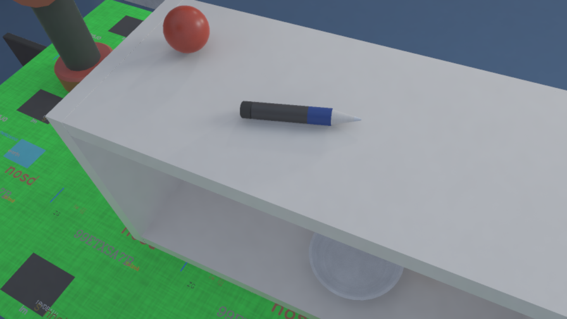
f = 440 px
- From the camera's point of view, which is nearer: point [0, 175] or the marker near [293, 113]?
= marker near [293, 113]
- How far off is the ball near [186, 29] from whoever took this picture (inches)? Leave out the unit.
= 14.3
- Is point [154, 74] nearer the camera than point [161, 173], or is it the reverse?
= point [154, 74]
- What depth does the camera see point [151, 52] at (inches)? Leave out the unit.
= 15.7
- Depth estimate for point [307, 235], please. Answer in inches. Leave out the unit.
= 19.7
